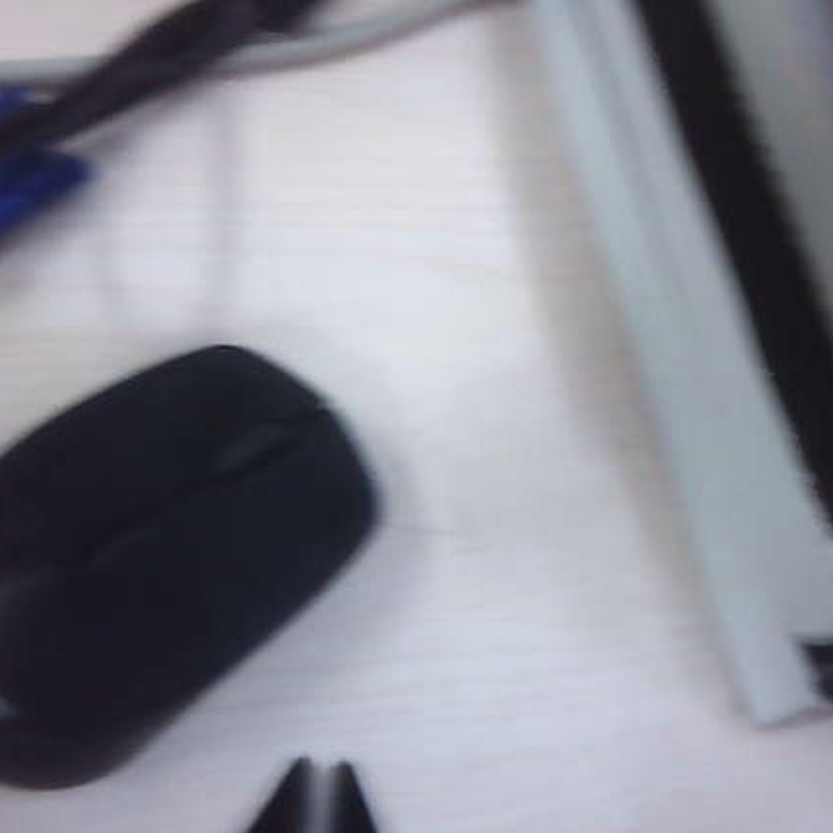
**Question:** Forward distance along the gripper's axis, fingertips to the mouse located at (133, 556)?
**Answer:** 6 cm ahead.

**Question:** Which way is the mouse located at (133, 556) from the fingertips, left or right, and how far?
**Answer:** Roughly 4 cm to the left for the mouse located at (133, 556).

